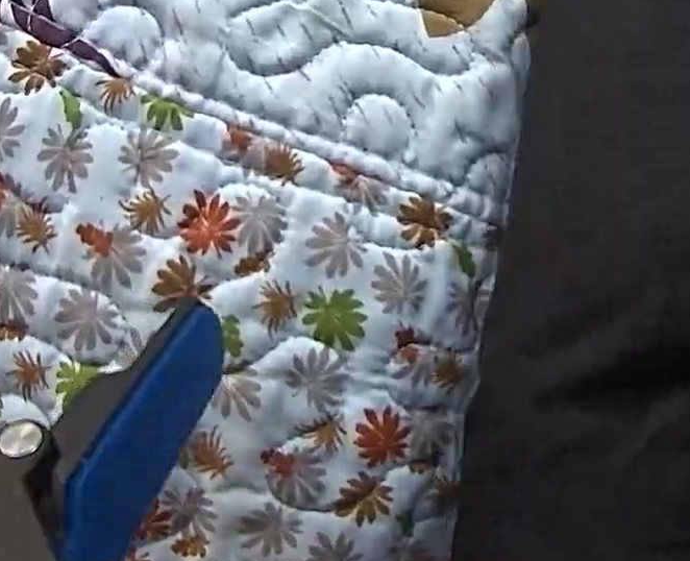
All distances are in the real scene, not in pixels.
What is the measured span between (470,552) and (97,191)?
0.116 metres

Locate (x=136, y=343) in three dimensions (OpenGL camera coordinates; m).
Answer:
(-0.046, -0.015, -0.136)

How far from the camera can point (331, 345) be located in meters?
0.147

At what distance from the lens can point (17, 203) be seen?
0.131 metres

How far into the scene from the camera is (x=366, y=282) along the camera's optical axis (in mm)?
147

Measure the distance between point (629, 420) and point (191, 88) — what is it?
12.3 cm

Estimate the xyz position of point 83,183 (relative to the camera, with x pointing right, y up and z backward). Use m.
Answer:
(-0.059, 0.019, -0.135)

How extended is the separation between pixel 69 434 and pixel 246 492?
6.5 cm

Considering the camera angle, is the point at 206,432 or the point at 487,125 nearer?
the point at 206,432

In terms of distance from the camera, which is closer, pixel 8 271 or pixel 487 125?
pixel 8 271

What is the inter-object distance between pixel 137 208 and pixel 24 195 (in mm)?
27

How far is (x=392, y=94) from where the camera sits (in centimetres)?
15.4

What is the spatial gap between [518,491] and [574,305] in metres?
0.044

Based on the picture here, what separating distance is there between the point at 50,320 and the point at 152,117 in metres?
0.052

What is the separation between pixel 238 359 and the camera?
0.459ft

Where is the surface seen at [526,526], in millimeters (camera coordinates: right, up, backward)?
(37, -57, -134)

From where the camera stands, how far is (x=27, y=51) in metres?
0.132

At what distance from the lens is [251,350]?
14.1 centimetres

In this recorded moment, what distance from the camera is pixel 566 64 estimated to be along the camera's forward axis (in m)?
0.139

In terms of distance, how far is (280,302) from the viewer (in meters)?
0.143
